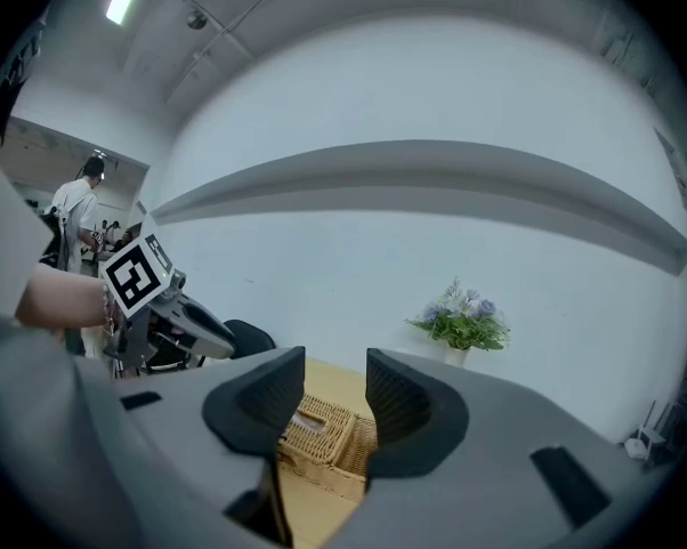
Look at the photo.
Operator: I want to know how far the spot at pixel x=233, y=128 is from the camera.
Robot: roughly 28.7 inches
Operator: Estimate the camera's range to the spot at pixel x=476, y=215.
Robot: roughly 18.0 inches
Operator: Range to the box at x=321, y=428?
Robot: roughly 10.6 inches
